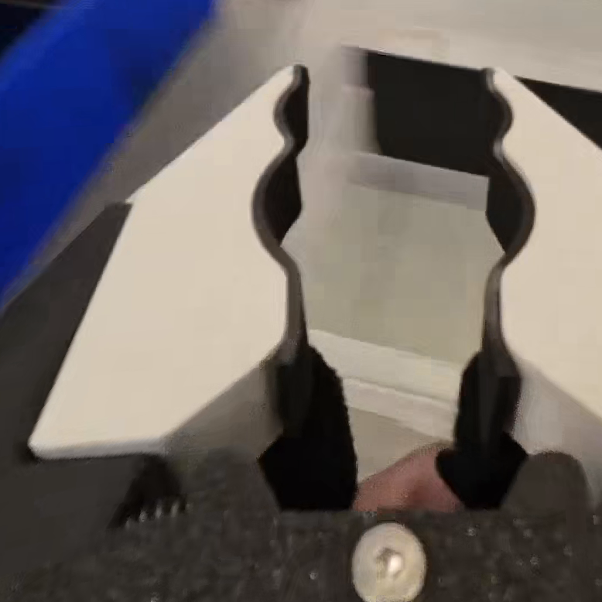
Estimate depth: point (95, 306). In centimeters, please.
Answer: 8.4 centimeters.
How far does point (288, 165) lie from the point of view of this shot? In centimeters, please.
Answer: 10.1 centimeters.
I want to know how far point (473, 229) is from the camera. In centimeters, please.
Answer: 31.8 centimeters.
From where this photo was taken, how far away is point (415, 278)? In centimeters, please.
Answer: 30.8 centimeters.
